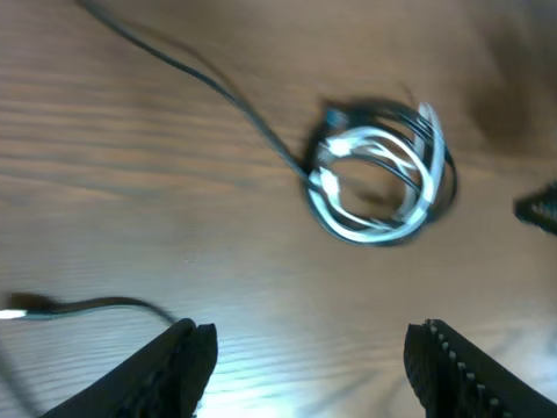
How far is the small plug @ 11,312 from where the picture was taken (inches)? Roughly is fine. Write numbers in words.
Eleven inches
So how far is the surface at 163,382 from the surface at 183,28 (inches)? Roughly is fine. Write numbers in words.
Twelve inches
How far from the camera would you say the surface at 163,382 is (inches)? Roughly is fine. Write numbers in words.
Three inches
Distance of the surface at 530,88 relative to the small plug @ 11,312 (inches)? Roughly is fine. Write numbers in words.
Twenty-one inches
